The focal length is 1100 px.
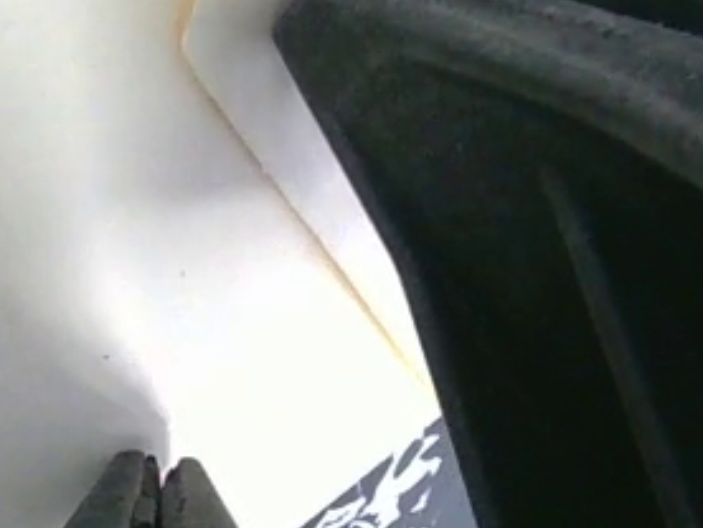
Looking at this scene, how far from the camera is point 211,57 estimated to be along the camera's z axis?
0.371 ft

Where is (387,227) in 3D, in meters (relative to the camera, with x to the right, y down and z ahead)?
(0.003, -0.003, 0.110)

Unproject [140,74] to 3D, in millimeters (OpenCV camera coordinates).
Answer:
(-21, -19, 108)

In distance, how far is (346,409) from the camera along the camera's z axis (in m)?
0.180

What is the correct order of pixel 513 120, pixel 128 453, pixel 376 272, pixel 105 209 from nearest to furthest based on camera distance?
pixel 513 120
pixel 105 209
pixel 128 453
pixel 376 272

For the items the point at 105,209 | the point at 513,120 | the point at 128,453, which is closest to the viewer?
the point at 513,120

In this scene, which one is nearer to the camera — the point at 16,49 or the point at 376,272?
the point at 16,49

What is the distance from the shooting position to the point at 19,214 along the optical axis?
0.347ft

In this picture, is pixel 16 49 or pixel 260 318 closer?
pixel 16 49

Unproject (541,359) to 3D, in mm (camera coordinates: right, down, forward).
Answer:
(17, 9, 103)

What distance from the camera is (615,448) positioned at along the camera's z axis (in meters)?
0.100

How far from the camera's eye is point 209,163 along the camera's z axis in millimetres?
123

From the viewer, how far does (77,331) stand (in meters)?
0.121

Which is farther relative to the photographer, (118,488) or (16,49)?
(118,488)

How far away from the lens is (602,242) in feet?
0.300

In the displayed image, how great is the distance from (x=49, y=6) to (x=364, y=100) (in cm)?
3.1

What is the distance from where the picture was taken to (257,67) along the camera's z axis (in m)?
0.119

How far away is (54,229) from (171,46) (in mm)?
22

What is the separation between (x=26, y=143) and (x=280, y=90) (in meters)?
0.033

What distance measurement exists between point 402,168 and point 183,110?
2.5 centimetres

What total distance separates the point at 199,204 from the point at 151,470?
1.37 inches

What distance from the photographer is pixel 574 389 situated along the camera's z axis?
0.101 metres

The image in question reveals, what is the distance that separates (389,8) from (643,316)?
0.112 feet
